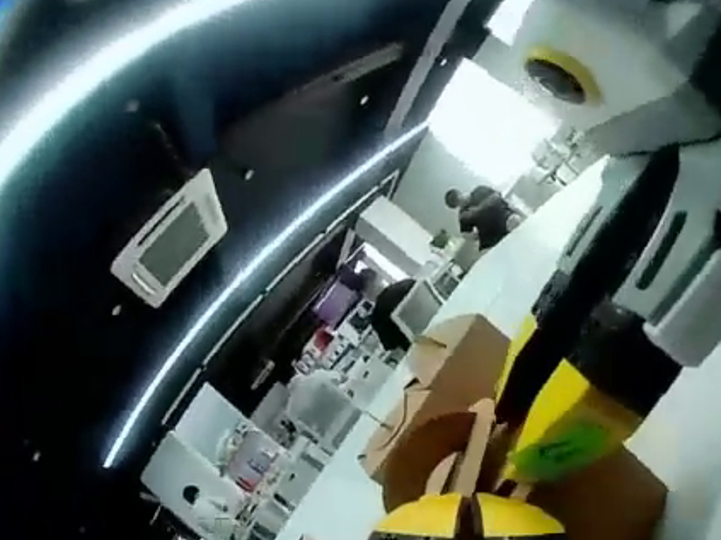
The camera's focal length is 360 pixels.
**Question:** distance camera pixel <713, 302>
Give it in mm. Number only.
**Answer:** 50

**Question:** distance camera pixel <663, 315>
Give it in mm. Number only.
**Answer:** 61

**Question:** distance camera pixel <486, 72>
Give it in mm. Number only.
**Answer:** 4140

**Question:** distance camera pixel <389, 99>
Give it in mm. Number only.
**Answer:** 4359

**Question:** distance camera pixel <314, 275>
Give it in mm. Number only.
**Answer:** 5963

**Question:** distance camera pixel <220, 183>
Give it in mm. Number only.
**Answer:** 2916

